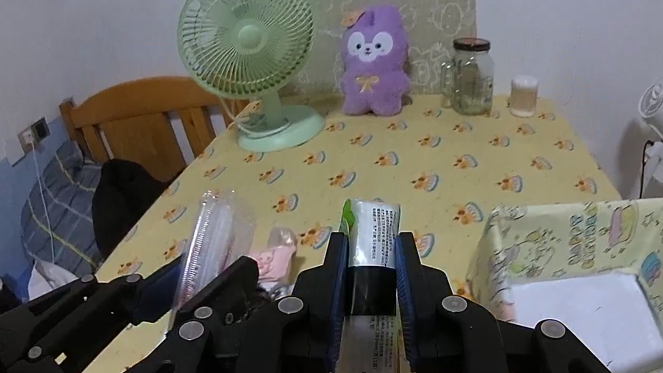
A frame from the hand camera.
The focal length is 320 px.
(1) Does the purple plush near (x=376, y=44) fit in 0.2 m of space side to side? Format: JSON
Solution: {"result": true}
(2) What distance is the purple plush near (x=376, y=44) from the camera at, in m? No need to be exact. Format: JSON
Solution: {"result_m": 0.59}
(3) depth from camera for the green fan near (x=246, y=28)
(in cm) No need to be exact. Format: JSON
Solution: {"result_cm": 40}
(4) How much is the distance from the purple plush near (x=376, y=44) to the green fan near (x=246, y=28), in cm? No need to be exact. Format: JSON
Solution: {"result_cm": 27}
